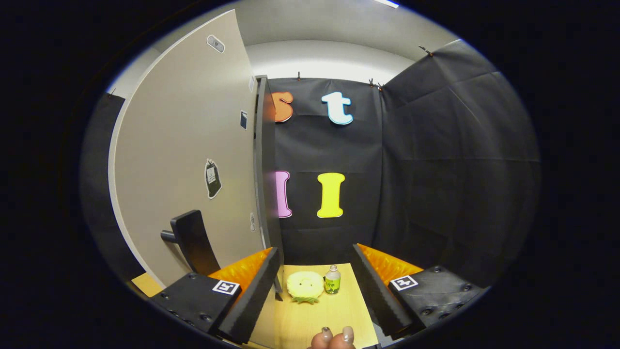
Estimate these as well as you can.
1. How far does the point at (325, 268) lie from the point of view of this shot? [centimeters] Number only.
73.0
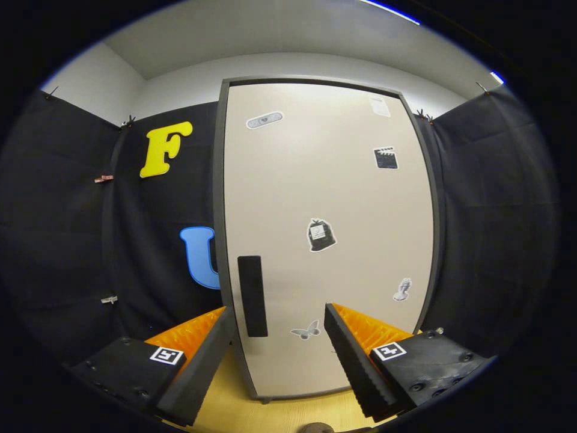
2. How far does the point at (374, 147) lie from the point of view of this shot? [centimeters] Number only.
26.9
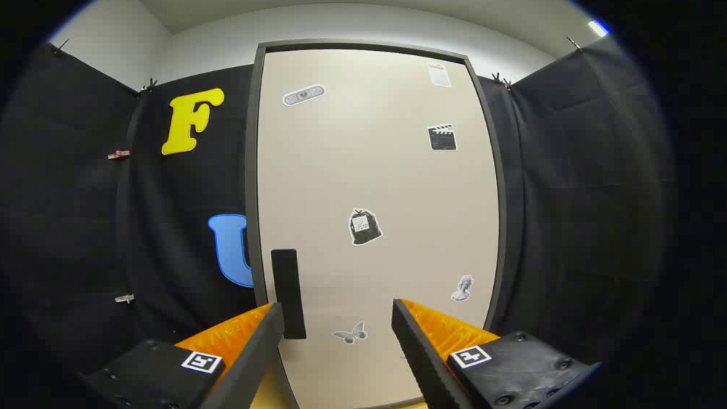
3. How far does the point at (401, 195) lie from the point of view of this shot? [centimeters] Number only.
28.8
